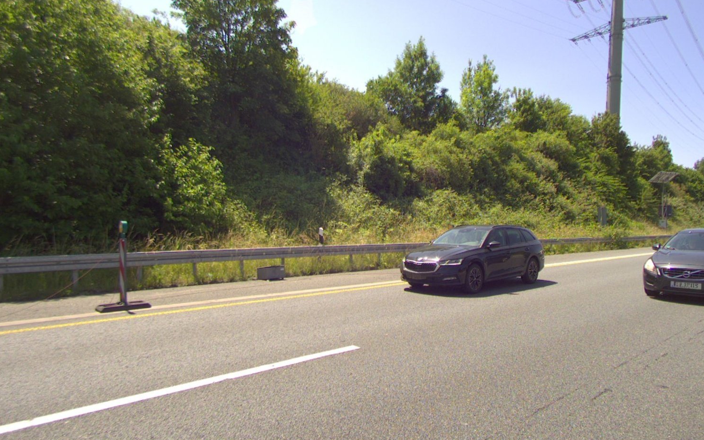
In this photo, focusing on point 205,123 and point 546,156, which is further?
point 546,156

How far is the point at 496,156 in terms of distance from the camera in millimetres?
32314

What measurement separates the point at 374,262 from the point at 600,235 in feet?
65.6

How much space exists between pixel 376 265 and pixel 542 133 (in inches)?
1317

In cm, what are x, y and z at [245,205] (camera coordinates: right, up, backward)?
(-393, 51, -1744)

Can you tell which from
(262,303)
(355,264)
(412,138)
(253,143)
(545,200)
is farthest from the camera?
(545,200)

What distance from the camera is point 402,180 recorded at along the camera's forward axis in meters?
24.4

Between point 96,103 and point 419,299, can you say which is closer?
point 419,299

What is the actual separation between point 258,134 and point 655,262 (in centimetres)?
1678

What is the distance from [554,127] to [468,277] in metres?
41.7

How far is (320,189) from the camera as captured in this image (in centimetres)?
2140

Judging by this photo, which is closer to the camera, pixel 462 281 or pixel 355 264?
pixel 462 281

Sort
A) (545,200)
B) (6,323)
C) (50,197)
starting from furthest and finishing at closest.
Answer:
1. (545,200)
2. (50,197)
3. (6,323)

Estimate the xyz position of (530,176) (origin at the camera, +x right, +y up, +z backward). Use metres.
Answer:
(12.89, 2.98, -33.94)

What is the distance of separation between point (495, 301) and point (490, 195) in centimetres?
2250

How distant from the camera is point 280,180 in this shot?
67.0ft

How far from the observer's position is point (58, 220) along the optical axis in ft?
42.5

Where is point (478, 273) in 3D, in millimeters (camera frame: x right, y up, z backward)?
(2775, -1128, -10259)

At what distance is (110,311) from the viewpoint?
308 inches

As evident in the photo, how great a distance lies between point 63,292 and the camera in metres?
9.81

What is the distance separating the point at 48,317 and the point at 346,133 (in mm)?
23032

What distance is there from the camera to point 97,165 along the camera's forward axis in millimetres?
12424

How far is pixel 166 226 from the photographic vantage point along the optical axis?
14910 mm
